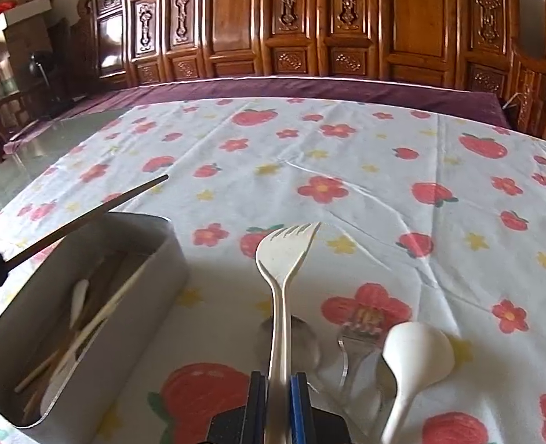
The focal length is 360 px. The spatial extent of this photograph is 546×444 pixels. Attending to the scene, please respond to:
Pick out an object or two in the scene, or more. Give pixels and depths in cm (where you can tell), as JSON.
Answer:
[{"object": "white ladle-type spoon", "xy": [416, 355], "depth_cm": 20.3}, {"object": "brown chopstick", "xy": [79, 224]}, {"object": "white fork", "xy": [283, 277], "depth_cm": 14.1}, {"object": "bin", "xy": [141, 323], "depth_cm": 25.3}]

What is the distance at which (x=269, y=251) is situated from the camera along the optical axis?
0.15m

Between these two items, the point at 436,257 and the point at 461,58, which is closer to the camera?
the point at 436,257

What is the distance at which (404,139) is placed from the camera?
0.50m

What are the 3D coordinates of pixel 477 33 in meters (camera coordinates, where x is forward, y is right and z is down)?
(0.941, 0.663, -0.679)

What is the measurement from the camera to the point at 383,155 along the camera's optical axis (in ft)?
1.52

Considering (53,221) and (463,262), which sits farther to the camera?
(53,221)

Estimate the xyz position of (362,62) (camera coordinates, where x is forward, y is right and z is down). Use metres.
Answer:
(1.168, 0.309, -0.584)

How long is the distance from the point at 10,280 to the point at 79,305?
6.63 inches

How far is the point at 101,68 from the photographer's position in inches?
64.89

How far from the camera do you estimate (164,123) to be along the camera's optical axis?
67.9cm

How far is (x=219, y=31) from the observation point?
4.363 feet

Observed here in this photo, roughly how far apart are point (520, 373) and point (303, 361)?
0.548 feet

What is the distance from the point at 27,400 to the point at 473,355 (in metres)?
0.36

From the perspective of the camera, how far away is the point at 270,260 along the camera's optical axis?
5.80 inches

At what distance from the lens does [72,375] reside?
184 mm

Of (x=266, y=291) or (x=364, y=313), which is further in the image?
(x=266, y=291)

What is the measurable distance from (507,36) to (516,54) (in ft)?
0.40
